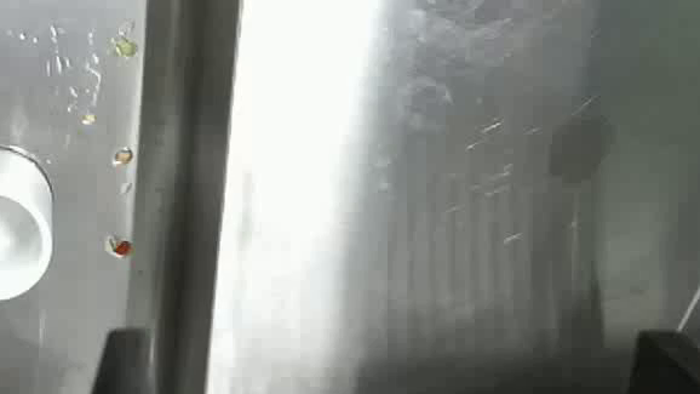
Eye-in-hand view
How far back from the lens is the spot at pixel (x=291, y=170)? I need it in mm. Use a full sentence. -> The range from the camera to the spot at pixel (x=291, y=170) is 713 millimeters.
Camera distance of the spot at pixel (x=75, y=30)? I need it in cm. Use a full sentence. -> The estimated depth of the spot at pixel (x=75, y=30) from the camera is 66.4 centimeters.
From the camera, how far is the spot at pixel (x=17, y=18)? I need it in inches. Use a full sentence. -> The spot at pixel (x=17, y=18) appears at a camera distance of 25.5 inches.
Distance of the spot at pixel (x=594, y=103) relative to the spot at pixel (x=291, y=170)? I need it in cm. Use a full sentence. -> Going straight from the spot at pixel (x=291, y=170) to the spot at pixel (x=594, y=103) covers 26.8 centimeters.
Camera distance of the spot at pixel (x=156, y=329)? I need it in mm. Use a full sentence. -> The spot at pixel (x=156, y=329) is at a depth of 751 millimeters.
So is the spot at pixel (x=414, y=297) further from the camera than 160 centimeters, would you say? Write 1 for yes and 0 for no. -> 0
